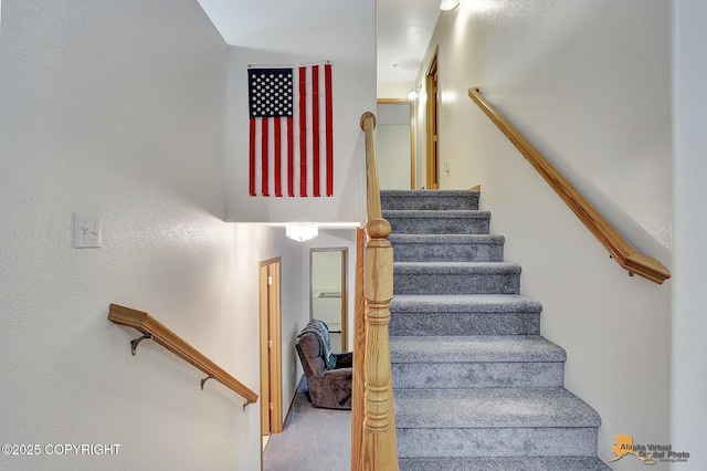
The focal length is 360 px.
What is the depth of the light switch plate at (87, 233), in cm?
122.5
